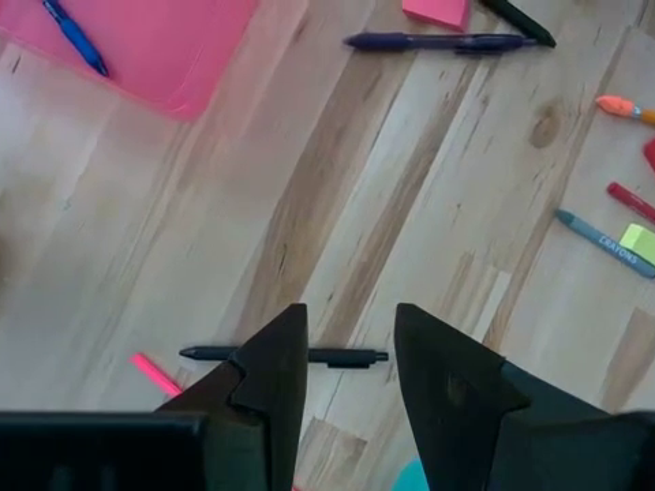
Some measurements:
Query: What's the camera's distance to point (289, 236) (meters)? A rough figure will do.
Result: 0.32
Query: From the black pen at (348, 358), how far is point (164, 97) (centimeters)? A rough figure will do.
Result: 23
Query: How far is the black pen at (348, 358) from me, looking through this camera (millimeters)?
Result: 314
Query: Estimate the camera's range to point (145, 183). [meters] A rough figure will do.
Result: 0.31
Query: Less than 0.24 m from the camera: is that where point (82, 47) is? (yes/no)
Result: No.
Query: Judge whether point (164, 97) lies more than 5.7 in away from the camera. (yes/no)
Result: Yes.
